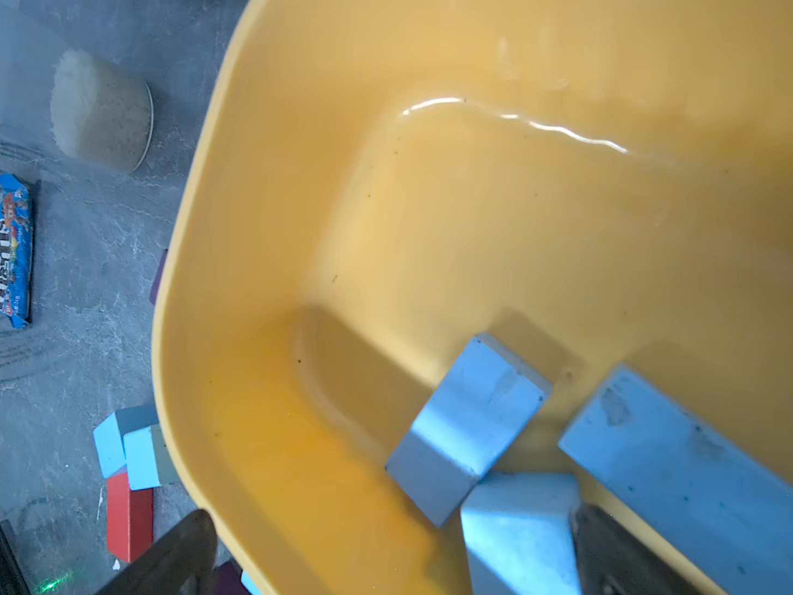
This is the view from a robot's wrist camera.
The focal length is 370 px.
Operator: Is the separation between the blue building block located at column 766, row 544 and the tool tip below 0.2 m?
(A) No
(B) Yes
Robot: B
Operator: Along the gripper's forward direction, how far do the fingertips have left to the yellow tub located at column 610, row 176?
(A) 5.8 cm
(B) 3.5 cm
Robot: A
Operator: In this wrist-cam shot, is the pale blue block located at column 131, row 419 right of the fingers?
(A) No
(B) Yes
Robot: A
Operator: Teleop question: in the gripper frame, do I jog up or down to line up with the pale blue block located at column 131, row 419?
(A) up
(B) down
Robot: B
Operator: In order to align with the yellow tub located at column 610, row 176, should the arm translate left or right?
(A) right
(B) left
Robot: A
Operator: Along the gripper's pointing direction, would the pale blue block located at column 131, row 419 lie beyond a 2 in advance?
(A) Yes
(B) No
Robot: A
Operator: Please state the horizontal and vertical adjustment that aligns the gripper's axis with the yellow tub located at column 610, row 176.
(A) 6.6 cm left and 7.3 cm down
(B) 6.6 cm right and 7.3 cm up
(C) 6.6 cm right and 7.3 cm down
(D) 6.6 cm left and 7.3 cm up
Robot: B
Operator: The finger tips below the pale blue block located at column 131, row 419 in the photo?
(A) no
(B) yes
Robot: B
